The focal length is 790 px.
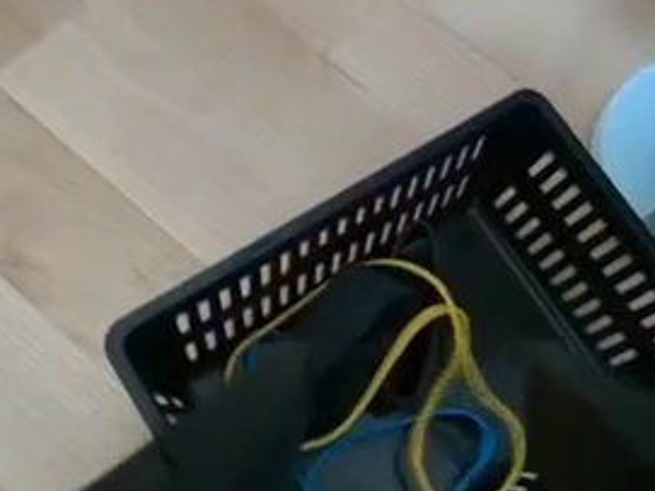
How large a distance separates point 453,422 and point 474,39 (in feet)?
0.511

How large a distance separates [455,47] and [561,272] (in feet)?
0.343

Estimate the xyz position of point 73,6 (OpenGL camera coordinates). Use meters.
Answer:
(-0.096, 0.090, -0.298)

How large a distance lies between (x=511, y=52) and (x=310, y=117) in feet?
0.298

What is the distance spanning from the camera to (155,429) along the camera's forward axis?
200mm

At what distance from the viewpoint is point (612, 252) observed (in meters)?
0.253

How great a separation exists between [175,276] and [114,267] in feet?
0.067

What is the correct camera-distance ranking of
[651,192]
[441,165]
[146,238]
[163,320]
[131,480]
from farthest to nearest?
[651,192]
[146,238]
[441,165]
[163,320]
[131,480]

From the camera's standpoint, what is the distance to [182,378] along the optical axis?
0.825 feet

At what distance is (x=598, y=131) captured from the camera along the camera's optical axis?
31.0 cm

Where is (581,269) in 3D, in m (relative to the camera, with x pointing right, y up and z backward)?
(0.087, -0.008, -0.267)

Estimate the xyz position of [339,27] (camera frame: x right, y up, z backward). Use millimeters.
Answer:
(5, 87, -313)

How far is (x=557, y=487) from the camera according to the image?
3.68 inches

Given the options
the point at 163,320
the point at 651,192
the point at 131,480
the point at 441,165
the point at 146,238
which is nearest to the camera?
the point at 131,480

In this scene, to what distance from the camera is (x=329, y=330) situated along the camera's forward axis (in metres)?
0.236

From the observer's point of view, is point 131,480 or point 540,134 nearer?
point 131,480

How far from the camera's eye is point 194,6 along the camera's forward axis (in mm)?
306

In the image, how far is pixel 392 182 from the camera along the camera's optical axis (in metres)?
0.235

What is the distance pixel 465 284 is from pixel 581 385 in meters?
0.194

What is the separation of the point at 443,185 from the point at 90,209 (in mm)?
121

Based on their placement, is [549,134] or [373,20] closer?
[549,134]

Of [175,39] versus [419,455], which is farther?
[175,39]

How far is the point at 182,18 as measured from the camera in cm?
30.4
